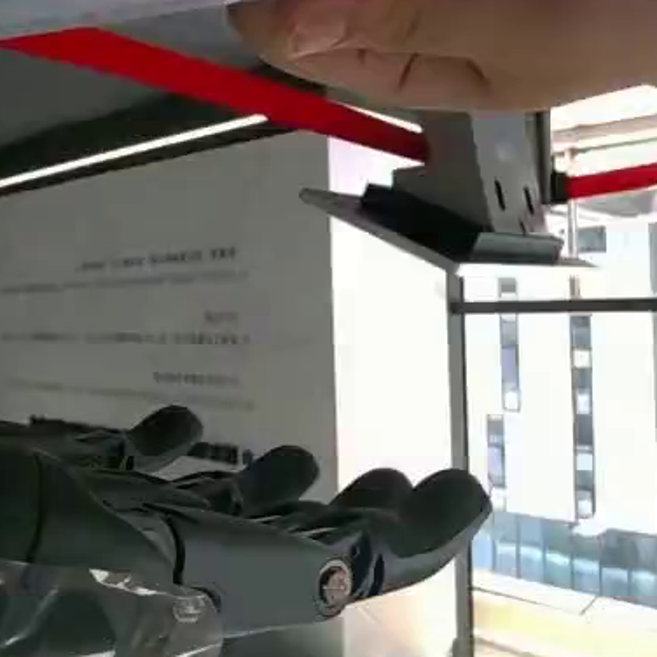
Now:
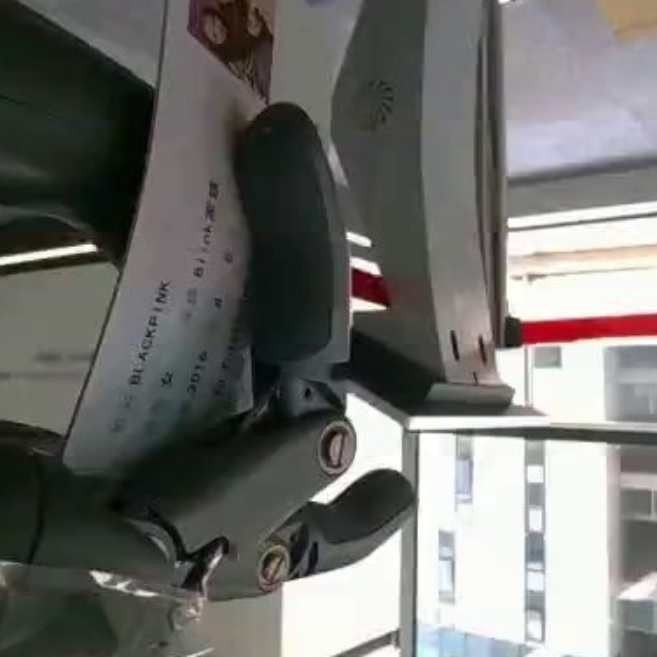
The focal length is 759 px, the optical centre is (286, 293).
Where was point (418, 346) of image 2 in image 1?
[461, 197]
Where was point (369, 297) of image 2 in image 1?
[406, 154]
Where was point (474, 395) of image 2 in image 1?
[523, 246]
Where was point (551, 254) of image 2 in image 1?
[593, 126]
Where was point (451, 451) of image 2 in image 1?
[496, 338]
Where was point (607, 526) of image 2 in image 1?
[655, 405]
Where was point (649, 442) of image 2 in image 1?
out of view
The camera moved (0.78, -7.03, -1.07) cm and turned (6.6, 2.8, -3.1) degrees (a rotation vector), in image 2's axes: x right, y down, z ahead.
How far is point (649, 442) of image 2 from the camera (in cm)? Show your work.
In image 1: out of view, so can't triangulate
Depth by eye ≈ 314.7 cm
